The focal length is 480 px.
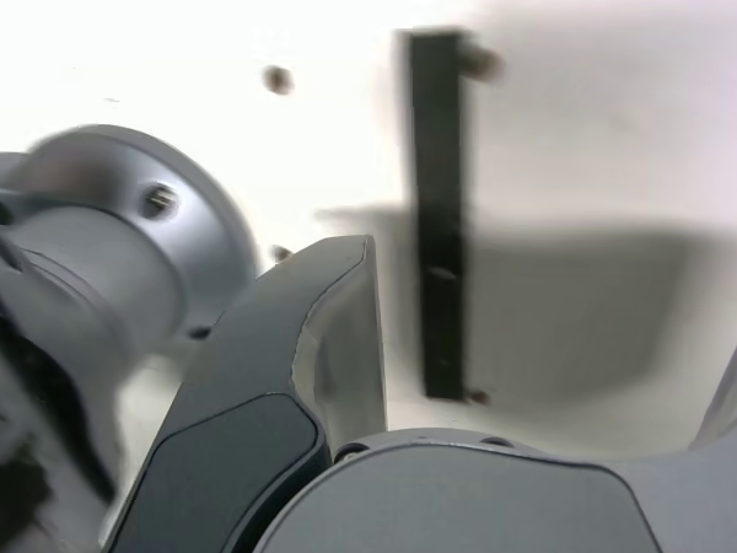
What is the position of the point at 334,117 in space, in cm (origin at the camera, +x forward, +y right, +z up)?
(15.7, -1.1, 5.2)

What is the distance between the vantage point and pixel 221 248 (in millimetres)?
184

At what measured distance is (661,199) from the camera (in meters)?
0.148

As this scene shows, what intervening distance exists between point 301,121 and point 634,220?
11.3 centimetres

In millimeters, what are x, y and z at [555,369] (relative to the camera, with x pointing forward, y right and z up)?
(193, 76, -38)

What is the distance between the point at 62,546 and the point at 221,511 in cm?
11.5

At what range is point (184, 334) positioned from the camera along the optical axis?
0.677ft

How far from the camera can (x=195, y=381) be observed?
8.1 centimetres

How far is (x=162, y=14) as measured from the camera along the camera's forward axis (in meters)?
0.152

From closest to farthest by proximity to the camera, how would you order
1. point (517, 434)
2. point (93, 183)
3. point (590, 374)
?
point (93, 183), point (590, 374), point (517, 434)

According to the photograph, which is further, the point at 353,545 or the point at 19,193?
the point at 19,193

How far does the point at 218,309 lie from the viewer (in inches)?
7.74

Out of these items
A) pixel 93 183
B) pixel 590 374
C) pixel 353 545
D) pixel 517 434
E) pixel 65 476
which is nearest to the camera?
pixel 353 545

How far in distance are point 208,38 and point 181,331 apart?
113 mm

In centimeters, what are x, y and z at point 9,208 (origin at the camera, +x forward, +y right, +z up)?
(17.0, -12.8, 2.4)

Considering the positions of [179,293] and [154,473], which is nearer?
[154,473]

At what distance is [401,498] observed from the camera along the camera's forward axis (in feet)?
0.183

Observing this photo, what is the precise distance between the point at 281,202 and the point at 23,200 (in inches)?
3.58

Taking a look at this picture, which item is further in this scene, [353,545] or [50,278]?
[50,278]

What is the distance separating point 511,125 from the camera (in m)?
0.146

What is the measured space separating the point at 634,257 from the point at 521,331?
49 mm

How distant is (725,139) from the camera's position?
0.135 meters
